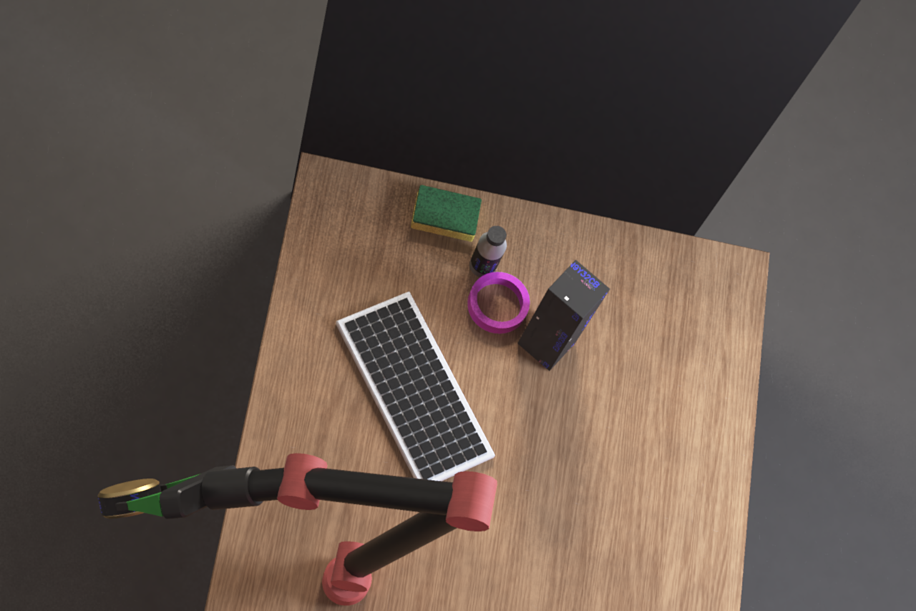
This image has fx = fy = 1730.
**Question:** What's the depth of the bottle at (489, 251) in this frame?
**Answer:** roughly 8.9 ft

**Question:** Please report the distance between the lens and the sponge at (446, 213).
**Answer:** roughly 9.2 ft

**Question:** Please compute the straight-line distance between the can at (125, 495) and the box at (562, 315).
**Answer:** roughly 2.3 ft

